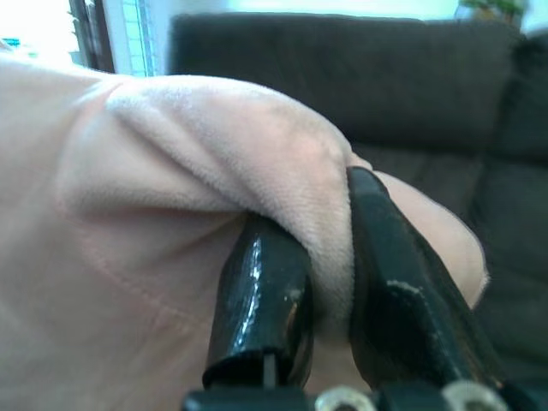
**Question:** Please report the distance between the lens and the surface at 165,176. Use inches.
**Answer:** About 2.8 in

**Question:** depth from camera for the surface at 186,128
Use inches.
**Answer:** About 2.8 in

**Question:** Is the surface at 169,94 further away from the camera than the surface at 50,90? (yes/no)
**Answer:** No

